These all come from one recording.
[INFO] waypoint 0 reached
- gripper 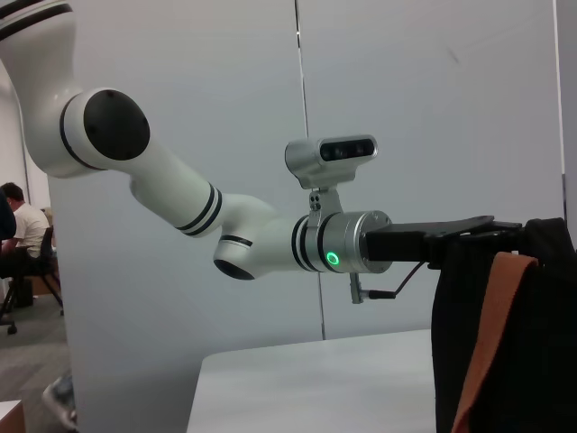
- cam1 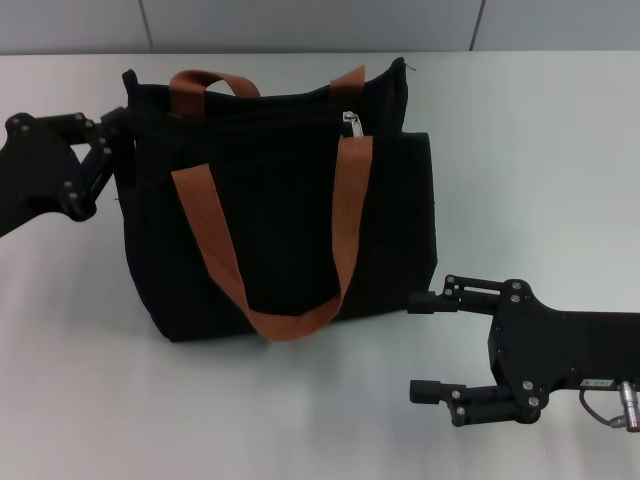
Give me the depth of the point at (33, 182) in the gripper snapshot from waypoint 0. Roughly 4907mm.
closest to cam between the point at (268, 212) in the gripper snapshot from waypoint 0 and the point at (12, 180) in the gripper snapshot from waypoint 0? The nearer one is the point at (268, 212) in the gripper snapshot from waypoint 0.
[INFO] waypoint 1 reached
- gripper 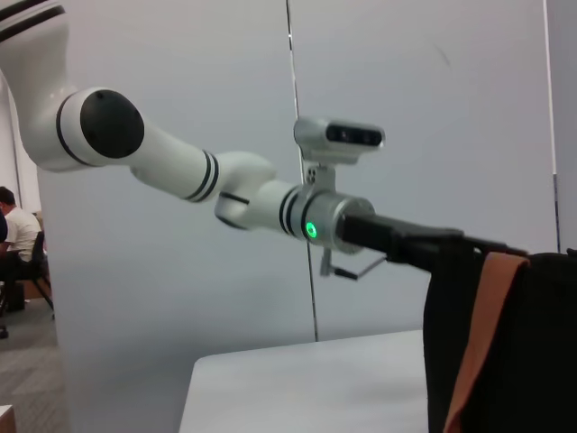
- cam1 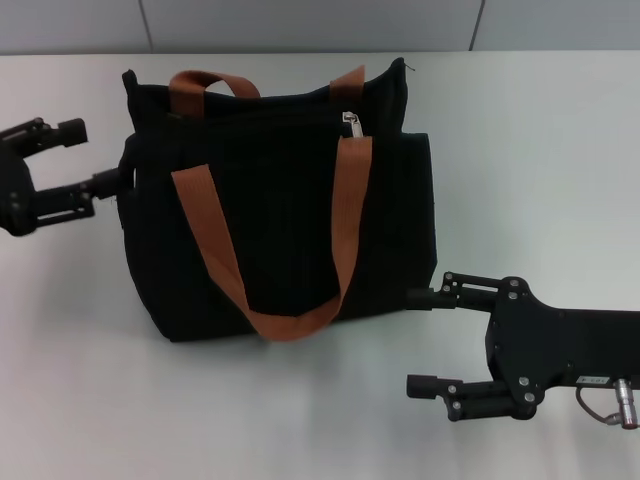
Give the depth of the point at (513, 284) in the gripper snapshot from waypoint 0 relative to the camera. Maybe 325mm.
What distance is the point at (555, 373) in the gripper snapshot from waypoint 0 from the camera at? About 302mm from the camera.
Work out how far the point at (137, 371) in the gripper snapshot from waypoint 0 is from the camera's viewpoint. 855mm, roughly.
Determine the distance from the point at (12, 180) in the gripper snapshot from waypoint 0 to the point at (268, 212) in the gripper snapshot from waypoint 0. It's about 4825mm.
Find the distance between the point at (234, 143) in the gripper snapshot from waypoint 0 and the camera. 844mm from the camera.
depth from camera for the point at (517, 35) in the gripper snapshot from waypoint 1 It's 876mm away.
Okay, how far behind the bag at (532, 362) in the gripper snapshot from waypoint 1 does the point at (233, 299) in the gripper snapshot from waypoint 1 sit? That's about 550mm.
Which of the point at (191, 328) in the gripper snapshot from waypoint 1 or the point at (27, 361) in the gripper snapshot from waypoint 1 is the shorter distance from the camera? That would be the point at (191, 328) in the gripper snapshot from waypoint 1.
